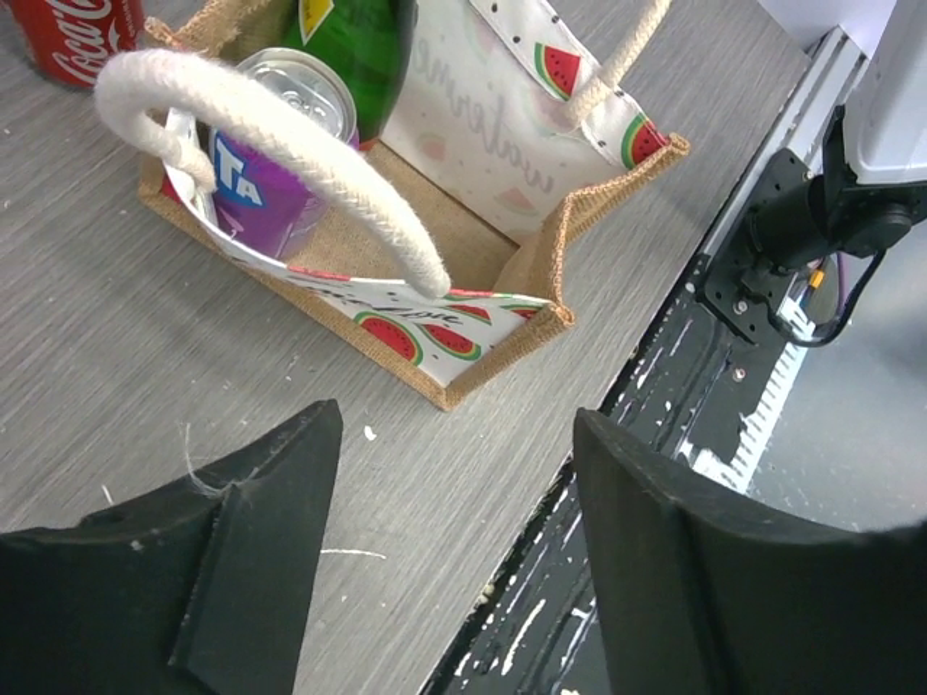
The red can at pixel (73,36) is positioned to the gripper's left.
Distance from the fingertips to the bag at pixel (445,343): 14.6 cm.
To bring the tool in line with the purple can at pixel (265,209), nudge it left.
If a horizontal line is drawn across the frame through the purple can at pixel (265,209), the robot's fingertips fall below it.
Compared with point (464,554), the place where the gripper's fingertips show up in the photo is higher.
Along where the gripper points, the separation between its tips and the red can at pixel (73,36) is 21.6 cm.
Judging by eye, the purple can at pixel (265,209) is 26.7 cm from the camera.
